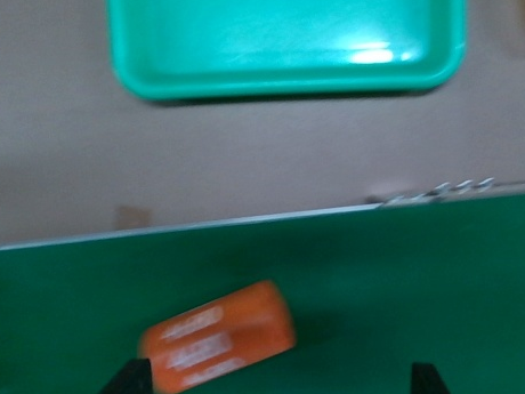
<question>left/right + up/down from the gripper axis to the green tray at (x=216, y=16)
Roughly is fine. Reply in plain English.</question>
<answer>To center the green tray at (x=216, y=16) on the tool axis, the gripper moves 62 mm to the left and 187 mm up.</answer>
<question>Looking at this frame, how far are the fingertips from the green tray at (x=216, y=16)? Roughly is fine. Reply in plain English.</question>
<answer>Right now, the green tray at (x=216, y=16) is 276 mm from the gripper tips.</answer>
